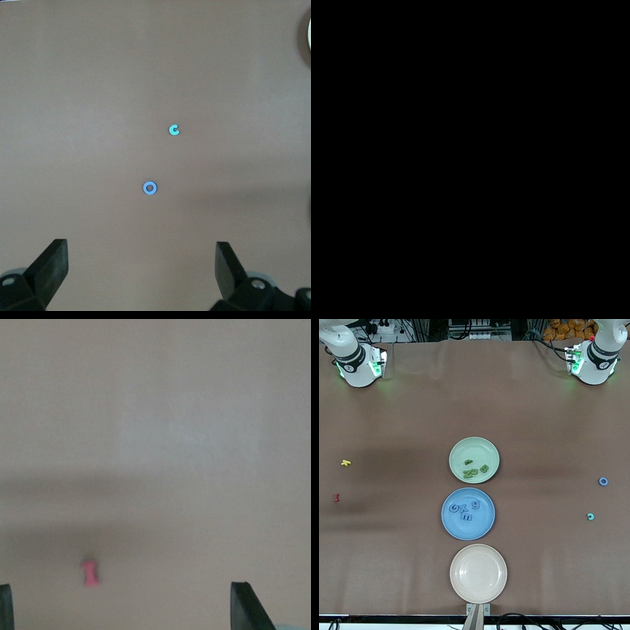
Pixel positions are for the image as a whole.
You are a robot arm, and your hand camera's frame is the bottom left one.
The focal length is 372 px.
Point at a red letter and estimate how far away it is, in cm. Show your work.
Pixel: (90, 572)
Edges: (88, 559), (92, 586)
Size in the image = √((92 - 88)² + (586 - 559)²) = 27 px
Actual size ≈ 3.6 cm
Distance = focal length × actual size / size in the image = 372 × 3.6 / 27 = 49.6 cm
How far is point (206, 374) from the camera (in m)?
0.489
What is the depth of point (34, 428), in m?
0.480
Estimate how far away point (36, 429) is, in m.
0.480
